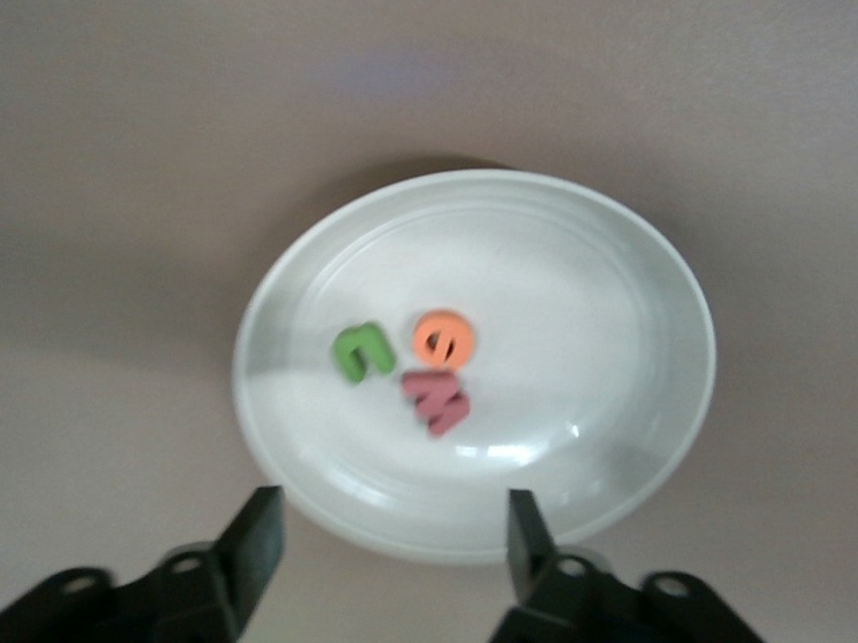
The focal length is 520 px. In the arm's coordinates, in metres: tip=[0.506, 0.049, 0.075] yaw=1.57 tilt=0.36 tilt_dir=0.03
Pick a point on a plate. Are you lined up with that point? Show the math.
Plate: pixel (587, 375)
Going straight down, the gripper lands at: (404, 377)
Gap right in the image ≈ 0.084 m
Gap up in the image ≈ -0.003 m
Image right, in the arm's axes = (cos(yaw), sin(yaw)) = (cos(1.57), sin(1.57)) = (0.001, 1.000)
Image up, in the arm's axes = (-sin(yaw), cos(yaw)) = (-1.000, 0.001)
Move = gap right × image right + gap up × image up = 0.084 × (0.001, 1.000) + (-0.003) × (-1.000, 0.001) = (0.003, 0.084) m
New position = tip + move = (0.506, 0.049) + (0.003, 0.084) = (0.509, 0.133) m
Distance to move = √(0.003² + 0.084²) = 0.084 m
Lined up (within 0.02 m)? 0.084 ≥ 0.02, so no
